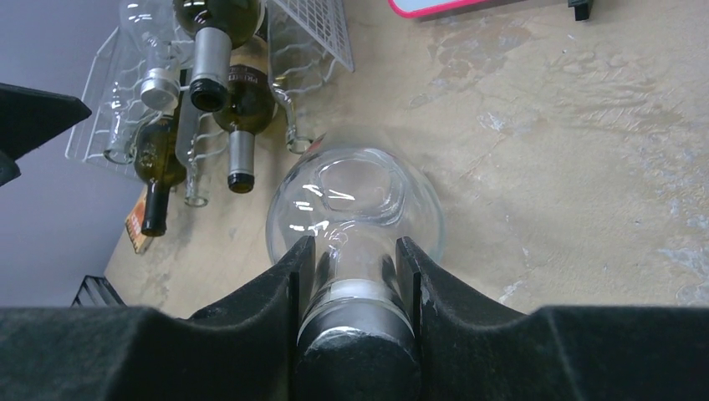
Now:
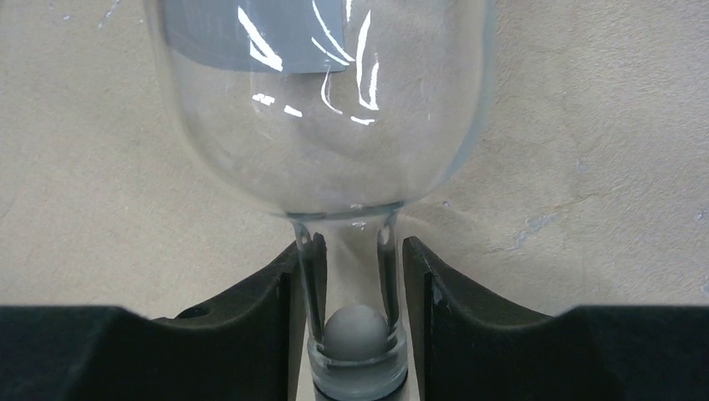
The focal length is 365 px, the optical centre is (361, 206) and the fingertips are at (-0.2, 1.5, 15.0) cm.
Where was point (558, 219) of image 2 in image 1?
[522, 284]
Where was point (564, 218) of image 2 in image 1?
[526, 283]
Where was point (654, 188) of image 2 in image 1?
[571, 256]
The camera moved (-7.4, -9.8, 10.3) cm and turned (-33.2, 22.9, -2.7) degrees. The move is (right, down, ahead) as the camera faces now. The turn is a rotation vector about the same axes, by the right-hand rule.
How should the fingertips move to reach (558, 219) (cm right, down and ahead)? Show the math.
Same point in image 1: (522, 284)
Lens distortion: small
With the camera's turn undone = (522, 284) rotated by (33.2, -22.9, 2.7) degrees = (368, 69)
Disparity in x = 368 - 558 = -190 px
Pixels from centre = 368 - 361 = 7 px
Depth = (focal length · move right - pixels from centre · move ahead) / disparity = (365 · (-7.4) - 7 · 10.3) / (-190) = (-2701 - 72.1) / (-190) = -2773.1 / (-190) = 14.6 cm
Right of the camera = (x - centre x) · depth / focal length = (558 - 361) · 14.6 / 365 = 7.9 cm
Down from the camera = (y - centre y) · depth / focal length = (219 - 206) · 14.6 / 365 = 0.5 cm
From the fingertips = (right, down, depth) - fingertips = (7.9, 0.5, 14.6) - (-0.2, 1.5, 15.0) = (8.1, -1.0, -0.4) cm
If I closed now, would that point be between the fingertips? no
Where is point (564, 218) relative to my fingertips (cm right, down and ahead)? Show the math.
Same point in image 1: (526, 283)
Lens distortion: small
With the camera's turn undone = (526, 283) rotated by (33.2, -22.9, 2.7) degrees = (372, 68)
Disparity in x = 372 - 564 = -192 px
Pixels from centre = 372 - 361 = 11 px
Depth = (focal length · move right - pixels from centre · move ahead) / disparity = (365 · (-7.4) - 11 · 10.3) / (-192) = (-2701 - 113.3) / (-192) = -2814.3 / (-192) = 14.7 cm
Right of the camera = (x - centre x) · depth / focal length = (564 - 361) · 14.7 / 365 = 8.2 cm
Down from the camera = (y - centre y) · depth / focal length = (218 - 206) · 14.7 / 365 = 0.5 cm
From the fingertips = (right, down, depth) - fingertips = (8.2, 0.5, 14.7) - (-0.2, 1.5, 15.0) = (8.4, -1.0, -0.3) cm
If I closed now, would that point be between the fingertips? no
